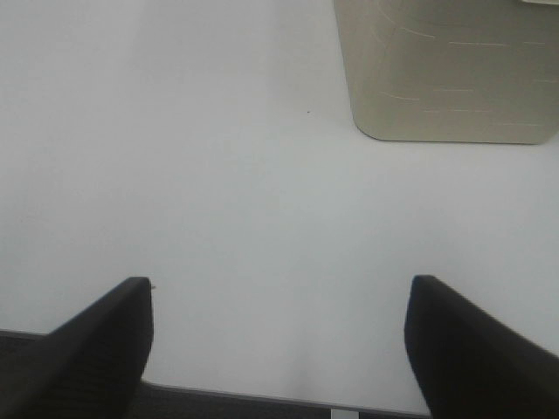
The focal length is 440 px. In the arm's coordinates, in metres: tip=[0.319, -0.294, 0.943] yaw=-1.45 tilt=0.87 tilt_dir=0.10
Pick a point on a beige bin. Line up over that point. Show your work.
Beige bin: at (445, 70)
Spot straight below the gripper: (263, 385)
Offset right in the picture ≈ 0.145 m
Offset up in the picture ≈ 0.229 m
Picture right, in the arm's axes = (cos(yaw), sin(yaw)) = (cos(-1.45), sin(-1.45)) = (0.121, -0.993)
Picture up, in the arm's axes = (-sin(yaw), cos(yaw)) = (0.993, 0.121)
Move = offset right * picture right + offset up * picture up = 0.145 * (0.121, -0.993) + 0.229 * (0.993, 0.121) = (0.245, -0.116) m
Target = tip + move = (0.319, -0.294) + (0.245, -0.116) = (0.564, -0.410) m
Length of the move = sqrt(0.245^2 + (-0.116)^2) = 0.271 m
Lined up to begin with (within 0.02 m)? 0.271 >= 0.02, so no
